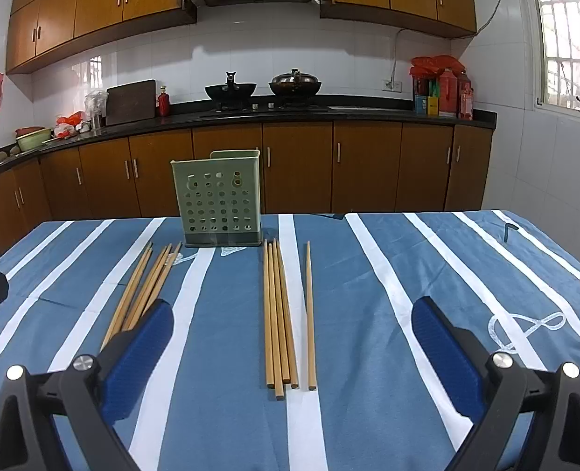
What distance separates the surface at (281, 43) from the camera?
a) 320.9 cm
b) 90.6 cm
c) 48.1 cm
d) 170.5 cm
d)
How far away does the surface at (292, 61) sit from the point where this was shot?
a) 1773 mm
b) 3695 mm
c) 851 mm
a)
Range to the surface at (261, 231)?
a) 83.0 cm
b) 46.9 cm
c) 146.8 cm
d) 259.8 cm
b)
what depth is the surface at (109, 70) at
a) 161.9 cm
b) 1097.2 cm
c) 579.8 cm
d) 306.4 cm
a)
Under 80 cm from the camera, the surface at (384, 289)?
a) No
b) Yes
b)
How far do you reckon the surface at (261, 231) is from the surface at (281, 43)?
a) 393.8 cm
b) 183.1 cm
b)
